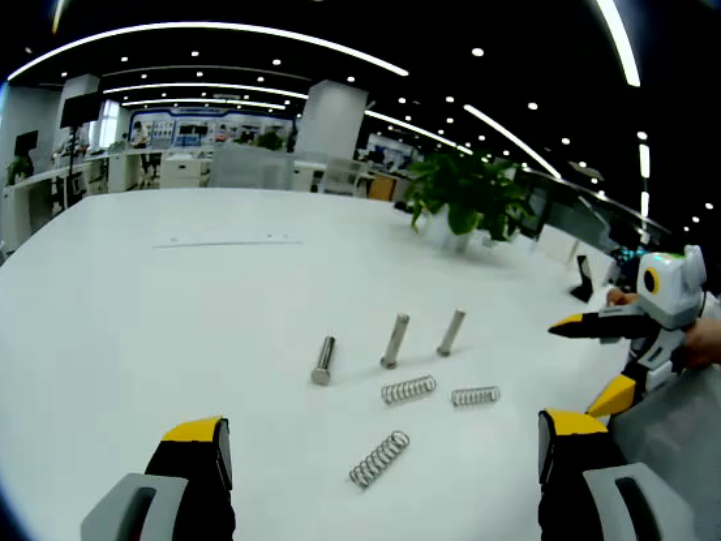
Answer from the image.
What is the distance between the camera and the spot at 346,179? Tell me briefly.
The spot at 346,179 sits about 328 centimetres away.

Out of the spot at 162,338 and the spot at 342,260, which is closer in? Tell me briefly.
The spot at 162,338 is nearer the lens.

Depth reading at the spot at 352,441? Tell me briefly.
18 centimetres.

